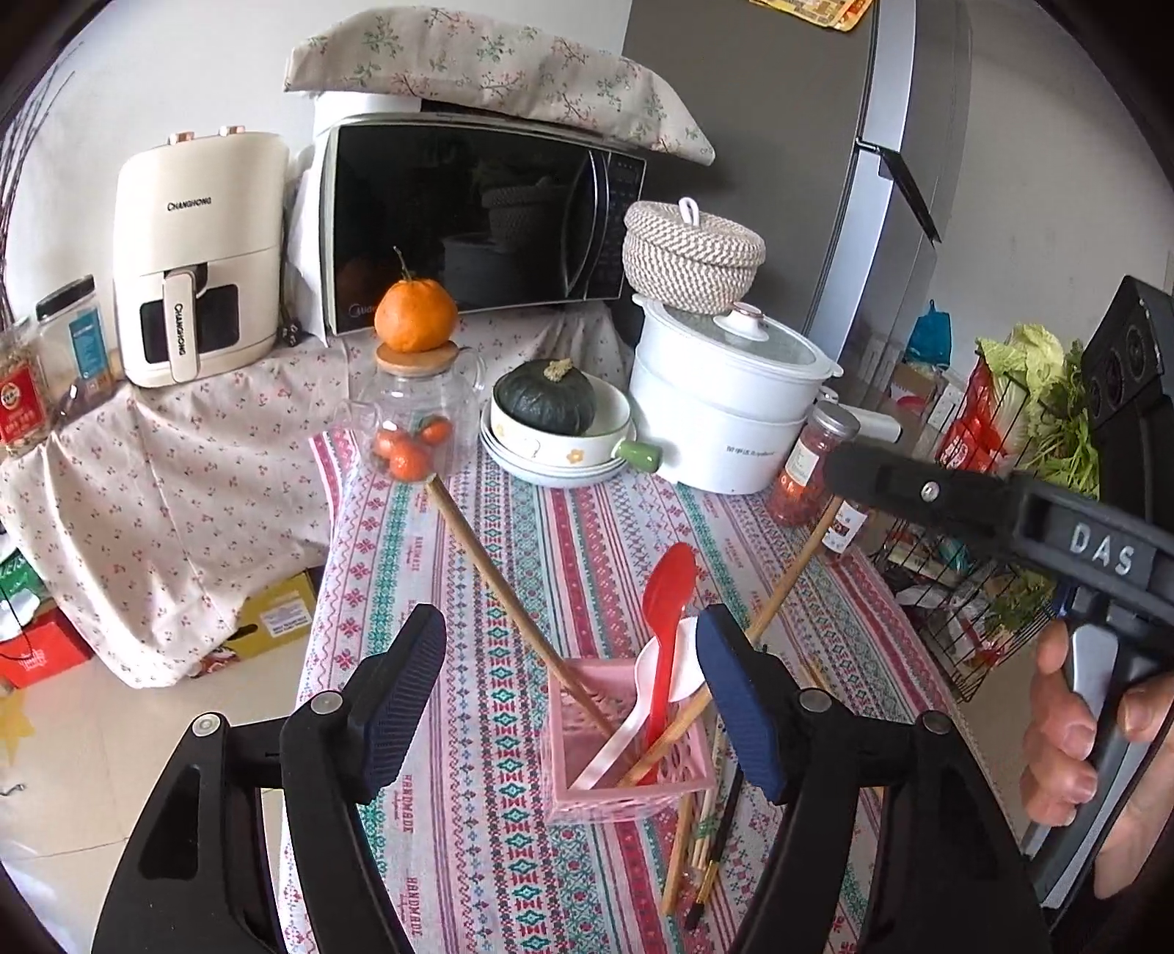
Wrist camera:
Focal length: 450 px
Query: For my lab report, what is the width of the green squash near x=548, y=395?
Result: 10.5cm
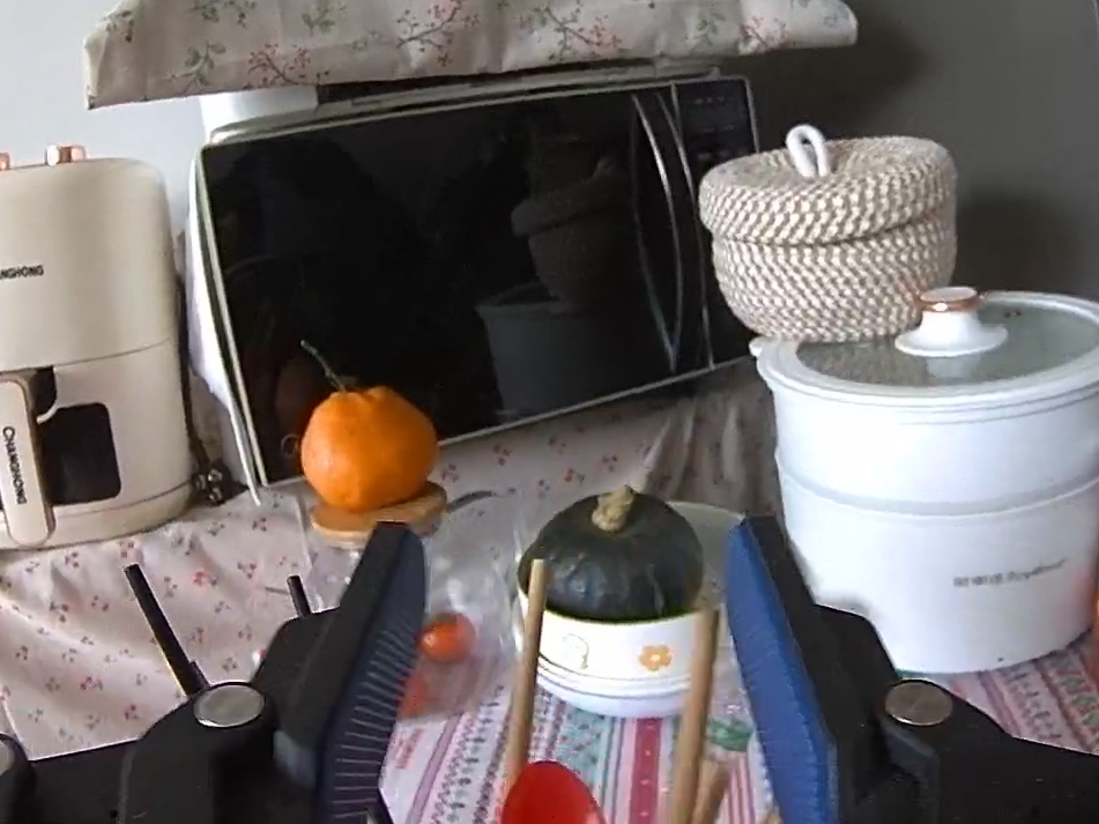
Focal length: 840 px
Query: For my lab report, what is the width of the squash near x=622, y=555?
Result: 10.4cm
